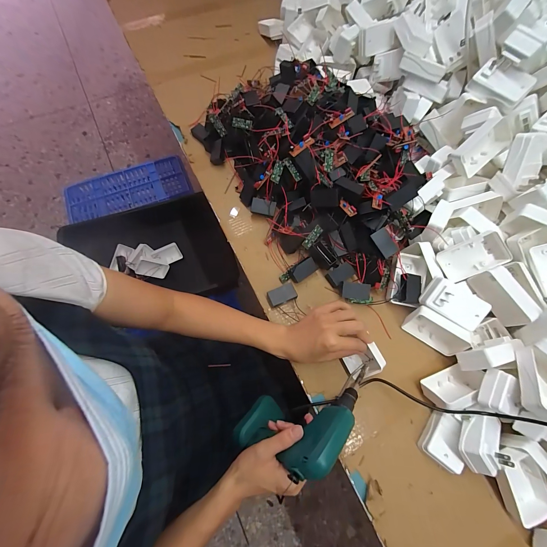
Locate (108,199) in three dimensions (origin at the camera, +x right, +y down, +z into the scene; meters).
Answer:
(-0.674, -0.302, 1.059)

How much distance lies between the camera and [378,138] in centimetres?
49.1

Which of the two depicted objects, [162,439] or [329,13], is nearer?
[162,439]

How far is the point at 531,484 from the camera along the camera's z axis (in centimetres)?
36.9

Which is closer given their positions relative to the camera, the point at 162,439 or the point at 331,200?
the point at 162,439

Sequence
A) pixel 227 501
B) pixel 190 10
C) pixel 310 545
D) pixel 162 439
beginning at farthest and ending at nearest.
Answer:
pixel 310 545 → pixel 190 10 → pixel 227 501 → pixel 162 439

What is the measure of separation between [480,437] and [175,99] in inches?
40.22

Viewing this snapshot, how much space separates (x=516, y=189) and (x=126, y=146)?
1.818m

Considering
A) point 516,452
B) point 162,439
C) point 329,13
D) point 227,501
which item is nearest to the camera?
point 162,439

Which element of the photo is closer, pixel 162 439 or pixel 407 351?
pixel 162 439

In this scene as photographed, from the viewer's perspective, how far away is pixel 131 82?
1.785 meters

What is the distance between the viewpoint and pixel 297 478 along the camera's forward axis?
296mm

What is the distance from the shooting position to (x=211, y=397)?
19.69 inches

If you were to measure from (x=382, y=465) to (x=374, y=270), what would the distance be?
0.301 m

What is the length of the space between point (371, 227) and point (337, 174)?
116mm

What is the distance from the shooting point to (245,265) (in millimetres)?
500

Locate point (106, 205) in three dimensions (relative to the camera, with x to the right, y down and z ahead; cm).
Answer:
(-69.1, -28.2, 107.1)

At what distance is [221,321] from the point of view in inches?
16.81

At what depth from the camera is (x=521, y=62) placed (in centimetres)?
42.6

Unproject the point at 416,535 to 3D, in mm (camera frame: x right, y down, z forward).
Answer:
(200, 366, 362)

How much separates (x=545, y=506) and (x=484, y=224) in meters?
0.410

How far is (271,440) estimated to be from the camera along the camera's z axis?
1.102 feet

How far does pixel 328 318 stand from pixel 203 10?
1.007 meters
